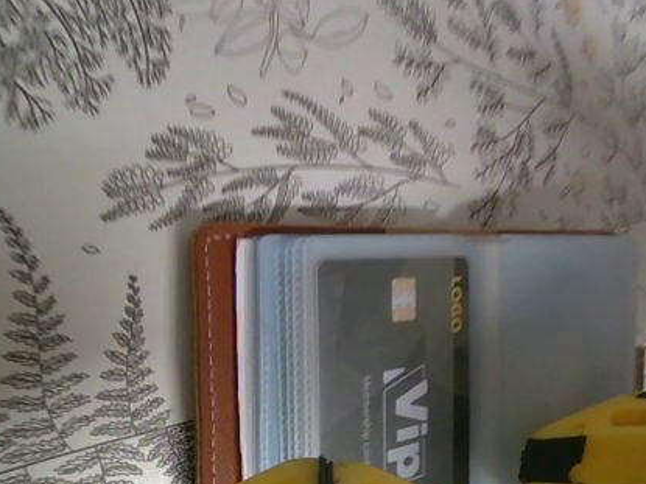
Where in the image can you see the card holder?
column 218, row 363
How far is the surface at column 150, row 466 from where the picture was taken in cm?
Along the camera's viewing axis, the surface at column 150, row 466 is 12.5 cm out.
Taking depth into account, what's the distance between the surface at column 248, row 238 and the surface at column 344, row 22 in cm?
The surface at column 248, row 238 and the surface at column 344, row 22 sit about 6.9 cm from each other.
